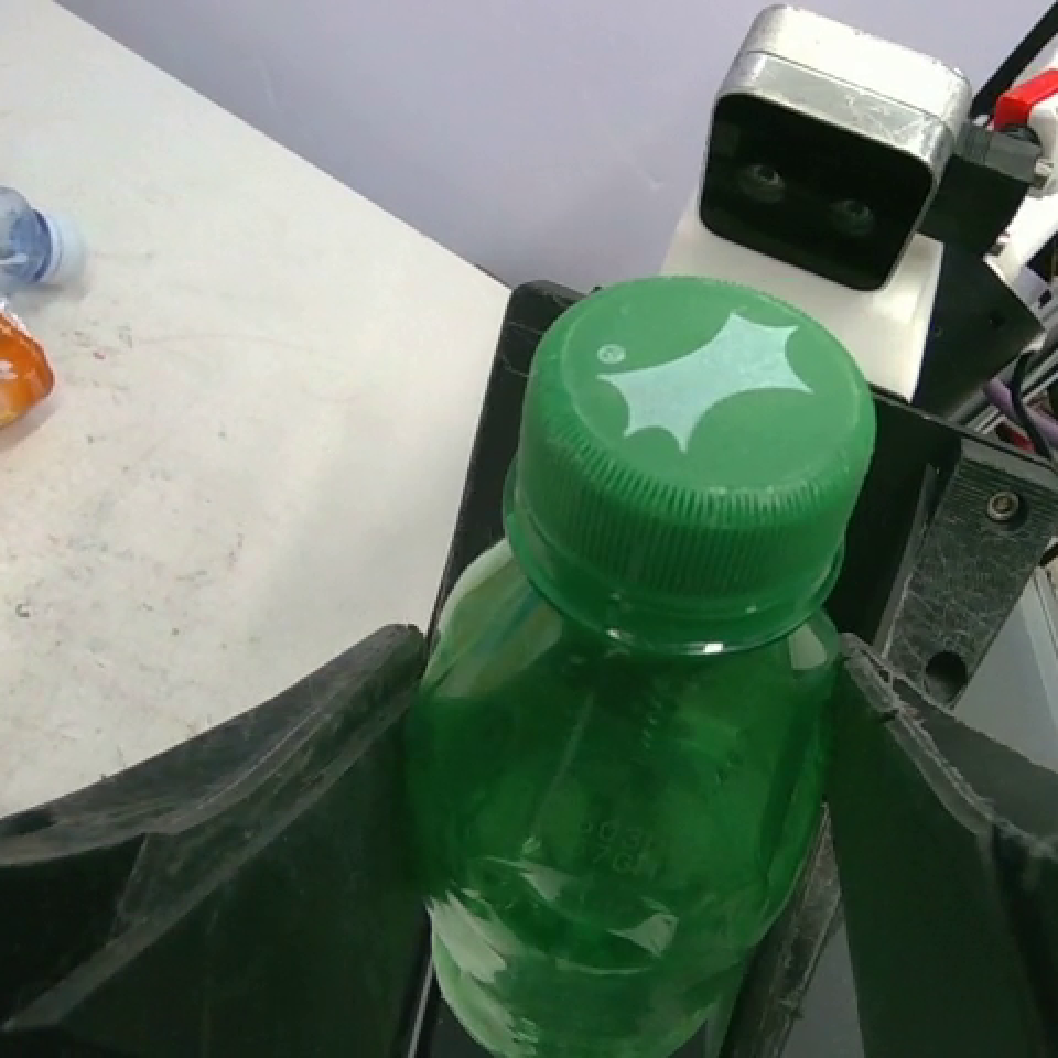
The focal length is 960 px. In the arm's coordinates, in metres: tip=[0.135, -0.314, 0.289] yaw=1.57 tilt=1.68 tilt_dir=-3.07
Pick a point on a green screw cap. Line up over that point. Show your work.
Green screw cap: pixel (691, 452)
Spot straight below the gripper: below the picture
Offset right in the picture ≈ -0.027 m
Offset up in the picture ≈ -0.025 m (measured parallel to the ground, though from here the point appears above the landing spot)
Picture right, in the arm's axes = (cos(yaw), sin(yaw)) = (cos(1.57), sin(1.57)) = (0.001, 1.000)
Picture up, in the arm's axes = (-sin(yaw), cos(yaw)) = (-1.000, 0.001)
Move = offset right * picture right + offset up * picture up = -0.027 * (0.001, 1.000) + (-0.025) * (-1.000, 0.001) = (0.025, -0.027) m
New position = tip + move = (0.135, -0.314) + (0.025, -0.027) = (0.160, -0.341) m
Distance to move = sqrt(0.025^2 + (-0.027)^2) = 0.037 m
Lined up already (within 0.02 m)? 0.037 >= 0.02, so no
